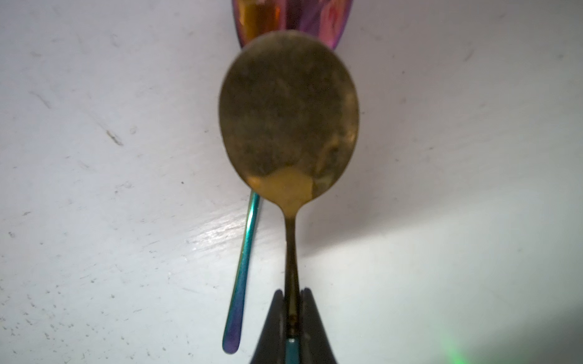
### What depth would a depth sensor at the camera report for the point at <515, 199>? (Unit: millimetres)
99 mm.

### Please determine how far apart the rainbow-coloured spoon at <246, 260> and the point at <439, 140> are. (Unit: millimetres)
106 mm.

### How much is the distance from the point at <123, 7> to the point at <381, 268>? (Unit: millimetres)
155 mm.

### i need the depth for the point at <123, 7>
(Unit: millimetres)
75 mm.

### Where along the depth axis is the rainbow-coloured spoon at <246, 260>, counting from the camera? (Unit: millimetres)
113 mm.

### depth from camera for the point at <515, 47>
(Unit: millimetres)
78 mm.

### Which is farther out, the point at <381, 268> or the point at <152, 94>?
The point at <381, 268>.

